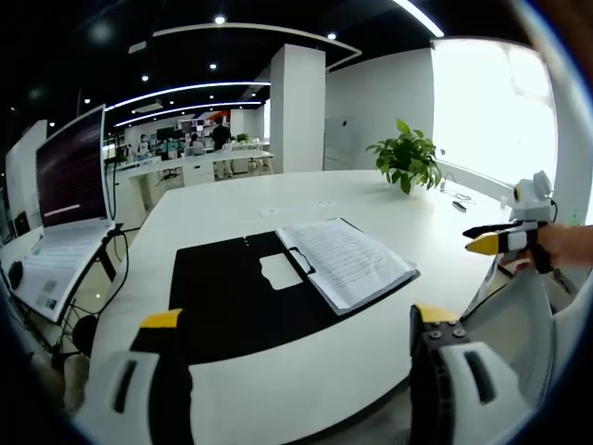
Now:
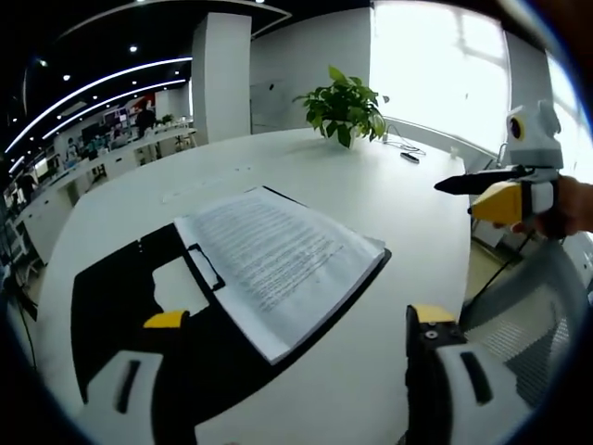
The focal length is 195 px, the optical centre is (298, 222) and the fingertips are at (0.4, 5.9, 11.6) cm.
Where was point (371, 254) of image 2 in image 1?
[405, 269]
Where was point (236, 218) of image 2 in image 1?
[323, 236]
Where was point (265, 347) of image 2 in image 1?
[336, 305]
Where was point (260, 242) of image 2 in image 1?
[340, 252]
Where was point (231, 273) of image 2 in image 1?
[320, 266]
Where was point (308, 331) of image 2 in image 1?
[361, 299]
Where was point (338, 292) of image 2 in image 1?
[382, 285]
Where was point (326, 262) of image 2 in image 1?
[377, 269]
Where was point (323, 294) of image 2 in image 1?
[374, 284]
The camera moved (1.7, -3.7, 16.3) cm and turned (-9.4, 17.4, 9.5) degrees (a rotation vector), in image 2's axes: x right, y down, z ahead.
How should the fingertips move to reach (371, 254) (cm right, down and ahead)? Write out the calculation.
Match in image 1: (405, 269)
Lens distortion: too large to triangulate
Estimated depth ≈ 25.0 cm
Right of the camera ≈ 9.8 cm
Down from the camera ≈ 4.4 cm
Offset = (right, down, depth) − fingertips = (9.8, 4.4, 25.0) − (0.4, 5.9, 11.6) = (9.4, -1.5, 13.4) cm
Between the fingers? no
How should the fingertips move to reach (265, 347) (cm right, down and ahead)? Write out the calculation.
Match in image 1: (336, 305)
Lens distortion: too large to triangulate
Estimated depth ≈ 15.0 cm
Right of the camera ≈ -3.0 cm
Down from the camera ≈ 11.4 cm
Offset = (right, down, depth) − fingertips = (-3.0, 11.4, 15.0) − (0.4, 5.9, 11.6) = (-3.4, 5.5, 3.4) cm
Between the fingers? no
